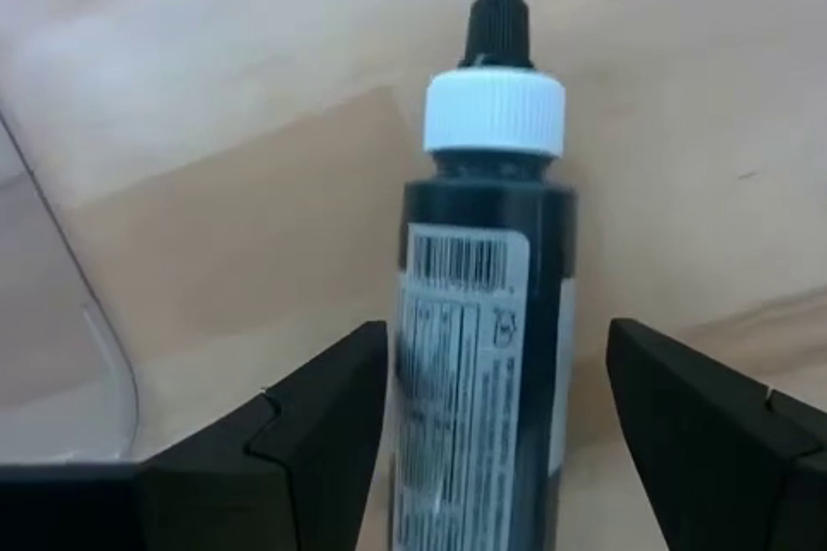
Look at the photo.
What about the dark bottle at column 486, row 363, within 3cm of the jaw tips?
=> Yes.
